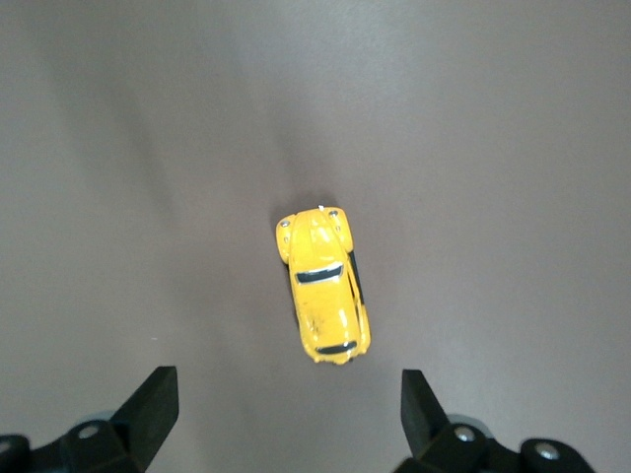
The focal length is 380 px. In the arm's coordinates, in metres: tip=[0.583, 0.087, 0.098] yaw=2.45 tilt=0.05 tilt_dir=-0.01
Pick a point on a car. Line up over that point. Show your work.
Car: at (321, 288)
Spot straight below the gripper: (303, 320)
Error right in the picture ~ 0.011 m
Error up in the picture ~ 0.020 m
Picture right, in the arm's axes = (cos(yaw), sin(yaw)) = (cos(2.45), sin(2.45)) = (-0.770, 0.638)
Picture up, in the arm's axes = (-sin(yaw), cos(yaw)) = (-0.638, -0.770)
Move = error right * picture right + error up * picture up = 0.011 * (-0.770, 0.638) + 0.020 * (-0.638, -0.770) = (-0.021, -0.008) m
Target = tip + move = (0.583, 0.087) + (-0.021, -0.008) = (0.562, 0.079) m
Distance to move = sqrt((-0.021)**2 + (-0.008)**2) = 0.022 m
Lined up before moving (within 0.02 m)? 0.022 >= 0.02, so no
